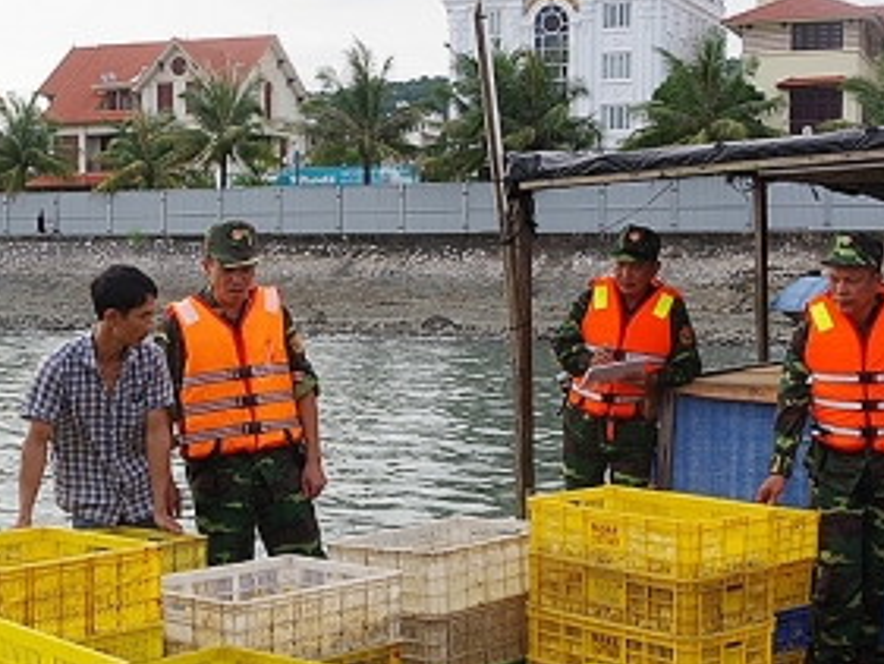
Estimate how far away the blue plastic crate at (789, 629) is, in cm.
626.2
